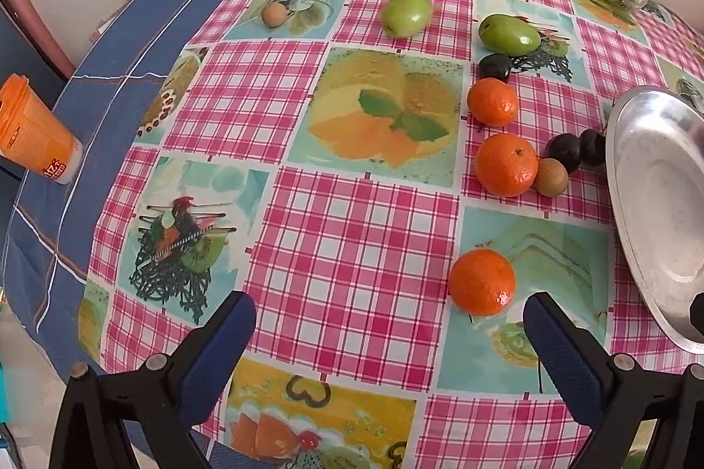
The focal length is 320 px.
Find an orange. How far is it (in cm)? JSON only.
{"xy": [482, 276], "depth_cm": 15.3}
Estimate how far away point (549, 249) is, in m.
0.187
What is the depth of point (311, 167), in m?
0.209
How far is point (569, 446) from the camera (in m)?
0.136
